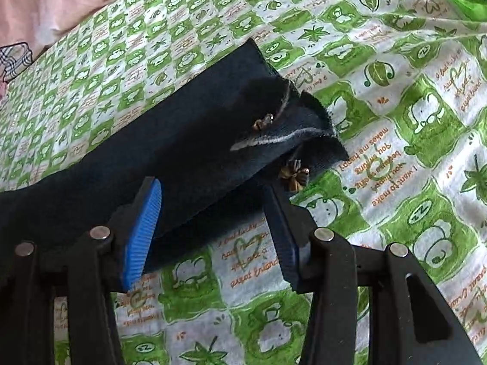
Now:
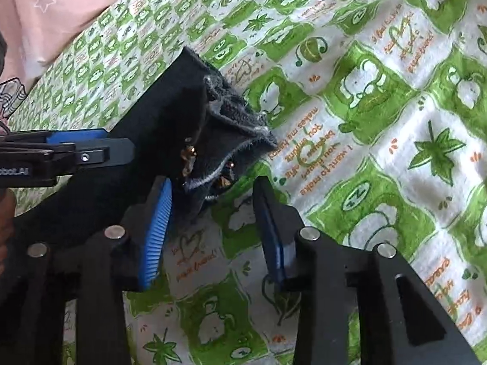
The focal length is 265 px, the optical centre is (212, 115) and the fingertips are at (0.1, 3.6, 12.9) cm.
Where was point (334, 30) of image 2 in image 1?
[399, 59]
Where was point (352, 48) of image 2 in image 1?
[419, 80]
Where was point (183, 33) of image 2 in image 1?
[224, 27]
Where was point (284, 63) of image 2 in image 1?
[352, 80]
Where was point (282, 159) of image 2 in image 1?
[352, 171]
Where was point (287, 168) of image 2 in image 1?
[357, 180]
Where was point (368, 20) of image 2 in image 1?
[432, 57]
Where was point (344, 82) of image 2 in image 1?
[412, 109]
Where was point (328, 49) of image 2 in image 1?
[395, 76]
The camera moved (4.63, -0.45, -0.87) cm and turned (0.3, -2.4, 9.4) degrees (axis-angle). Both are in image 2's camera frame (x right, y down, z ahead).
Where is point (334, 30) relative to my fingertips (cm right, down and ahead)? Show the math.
In image 1: (399, 59)
Lens distortion: too large to triangulate
Estimated depth ≈ 13.8 cm
Right of the camera ≈ 7.2 cm
Down from the camera ≈ -5.0 cm
Offset = (right, down, depth) - fingertips = (7.2, -5.0, 13.8) - (0.1, 3.6, 12.9) = (7.1, -8.6, 0.9) cm
Would the fingertips close on that exact spot? no
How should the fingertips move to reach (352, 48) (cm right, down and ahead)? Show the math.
In image 1: (419, 80)
Lens distortion: too large to triangulate
Estimated depth ≈ 12.2 cm
Right of the camera ≈ 7.4 cm
Down from the camera ≈ -3.5 cm
Offset = (right, down, depth) - fingertips = (7.4, -3.5, 12.2) - (0.1, 3.6, 12.9) = (7.3, -7.1, -0.7) cm
Would the fingertips close on that exact spot? no
